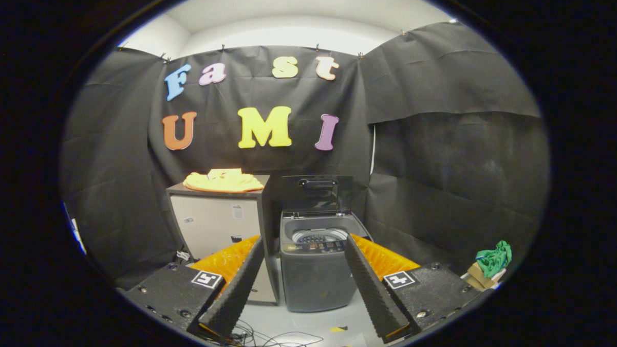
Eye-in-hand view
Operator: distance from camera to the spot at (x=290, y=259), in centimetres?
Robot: Approximately 49.8 cm
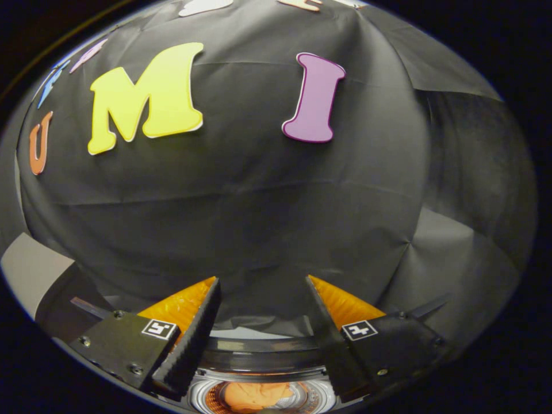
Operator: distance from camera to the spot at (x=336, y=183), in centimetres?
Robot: Approximately 50.3 cm
